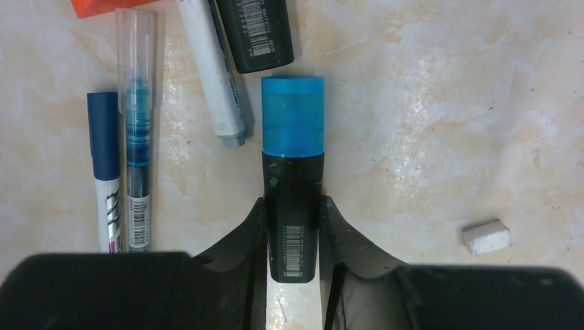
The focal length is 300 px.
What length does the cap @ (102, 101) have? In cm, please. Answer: 4.0
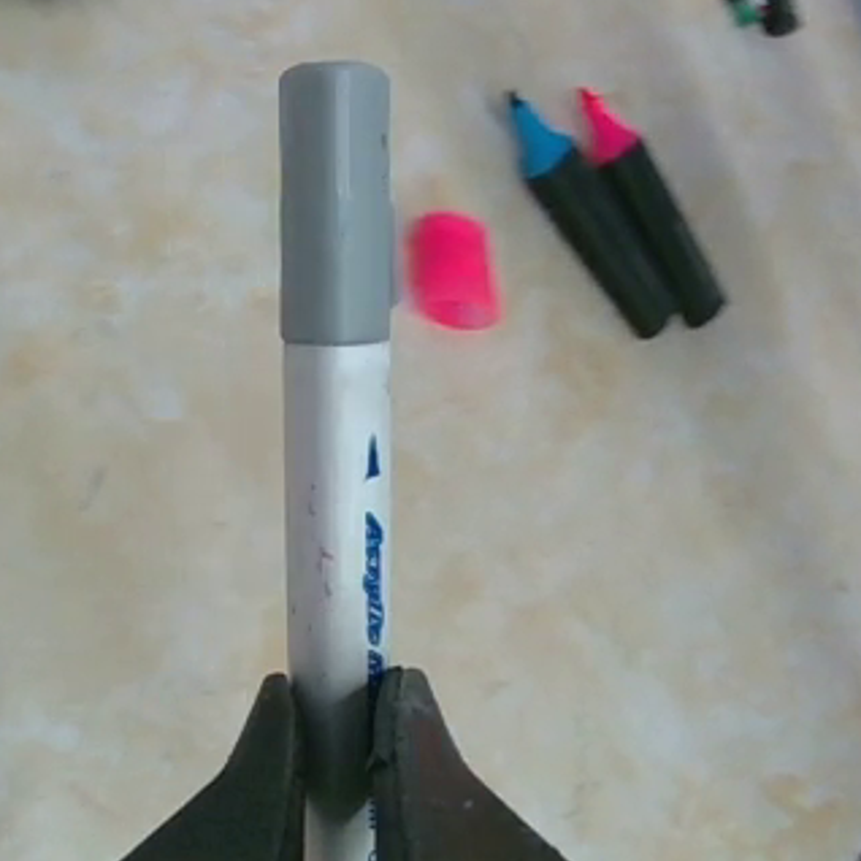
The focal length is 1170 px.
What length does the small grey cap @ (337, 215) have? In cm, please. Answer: 2.9
